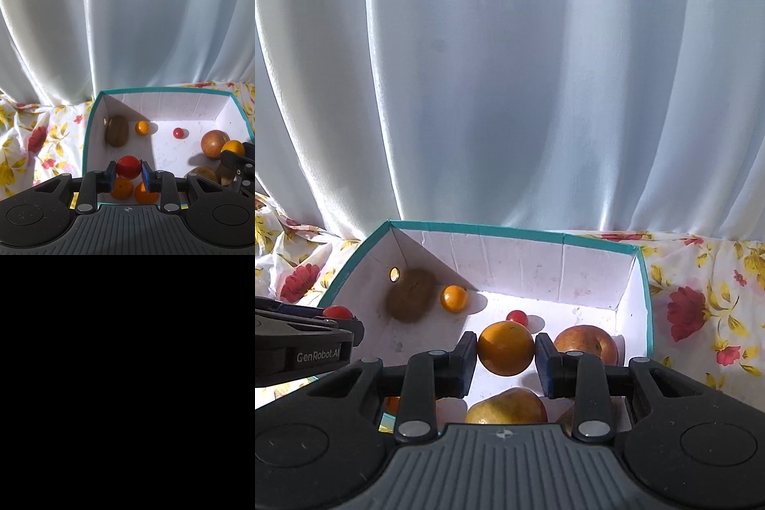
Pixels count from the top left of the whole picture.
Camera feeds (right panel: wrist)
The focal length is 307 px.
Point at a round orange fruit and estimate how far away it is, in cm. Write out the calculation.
Location: (505, 349)
Endpoints: (501, 321), (510, 376)
Size in the image = sqrt((510 - 501)**2 + (376 - 321)**2) = 56 px
True size ~ 2.5 cm
Distance = focal length * true size / size in the image = 307 * 2.5 / 56 = 13.7 cm
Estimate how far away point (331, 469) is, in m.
0.039
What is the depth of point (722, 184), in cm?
34.6
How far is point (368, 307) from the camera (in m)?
0.330
